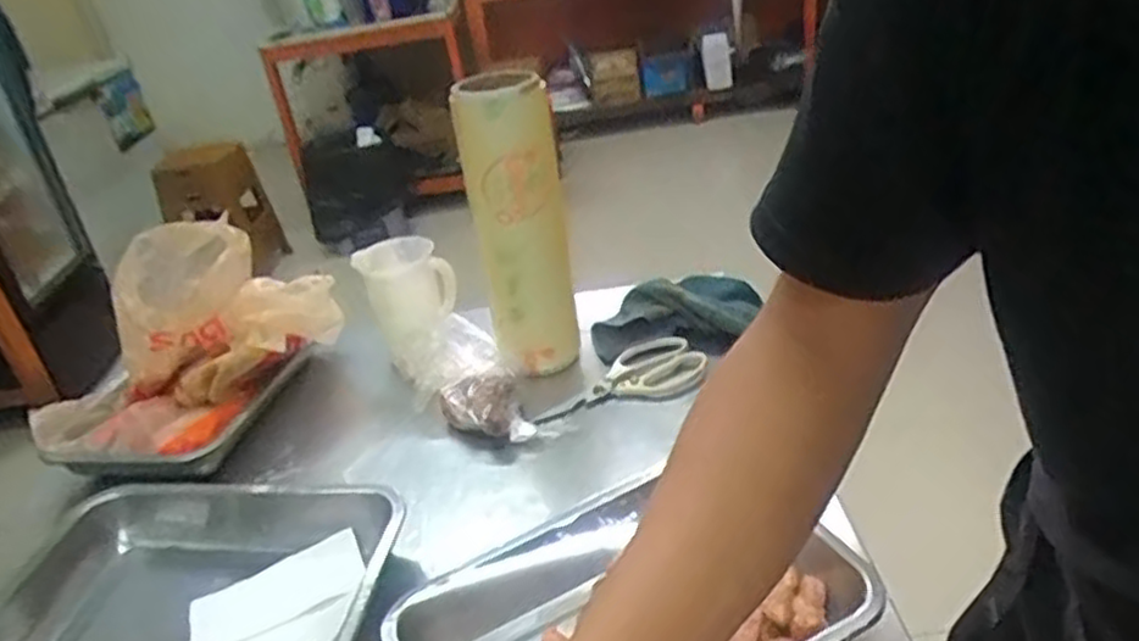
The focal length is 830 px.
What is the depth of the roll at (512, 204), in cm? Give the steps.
Edge pixels: (495, 70), (555, 373)
Real size ≈ 32.0 cm
Apparent size = sqrt((555 - 495)^2 + (373 - 70)^2) = 309 px
Distance from the camera = focal length * real size / apparent size = 830 * 32.0 / 309 = 86.0 cm
